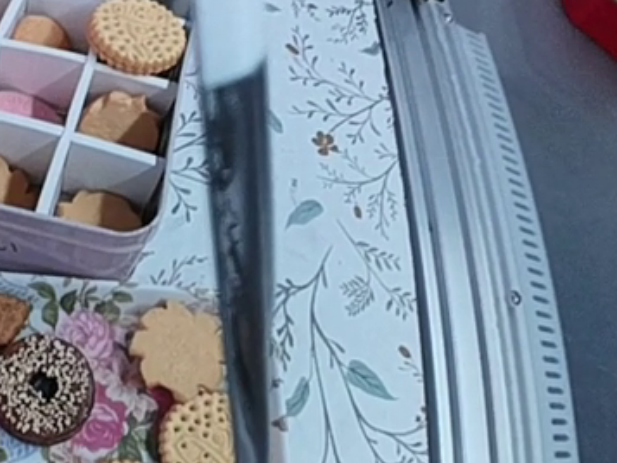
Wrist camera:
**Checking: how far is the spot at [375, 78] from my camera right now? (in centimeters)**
42.5 cm

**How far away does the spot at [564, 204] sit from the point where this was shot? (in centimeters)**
47.5 cm

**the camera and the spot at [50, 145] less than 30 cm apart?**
Yes

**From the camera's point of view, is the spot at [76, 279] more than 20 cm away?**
Yes

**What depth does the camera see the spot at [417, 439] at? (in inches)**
11.9 in

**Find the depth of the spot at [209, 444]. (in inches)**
9.2 in

